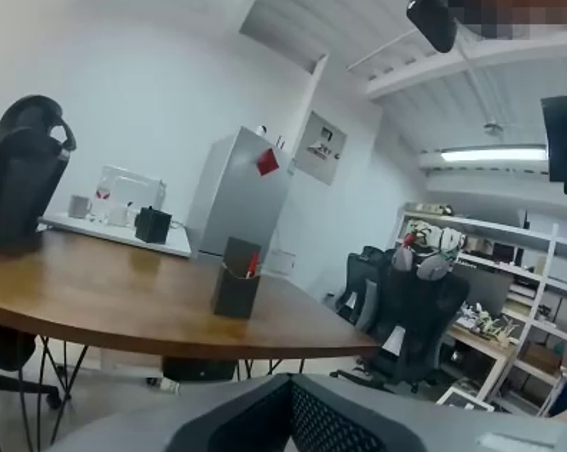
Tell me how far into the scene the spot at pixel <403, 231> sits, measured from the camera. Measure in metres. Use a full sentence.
The z-distance from the camera to the spot at pixel <403, 231> is 3.07m.
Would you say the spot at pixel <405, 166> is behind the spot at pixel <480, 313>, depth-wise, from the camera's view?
yes
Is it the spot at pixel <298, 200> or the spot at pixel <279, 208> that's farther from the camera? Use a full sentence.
Given the spot at pixel <298, 200> and the spot at pixel <279, 208>, the farther one from the lens is the spot at pixel <298, 200>.
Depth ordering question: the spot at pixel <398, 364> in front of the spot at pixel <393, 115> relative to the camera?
yes
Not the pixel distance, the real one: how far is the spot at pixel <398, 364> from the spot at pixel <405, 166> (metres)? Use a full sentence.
distance from the spot at pixel <398, 364> to the spot at pixel <405, 166> is roughly 3.02m
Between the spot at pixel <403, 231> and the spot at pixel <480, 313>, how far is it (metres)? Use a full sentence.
A string stretched from the spot at pixel <480, 313> to the spot at pixel <403, 231> would measure 1.75m.
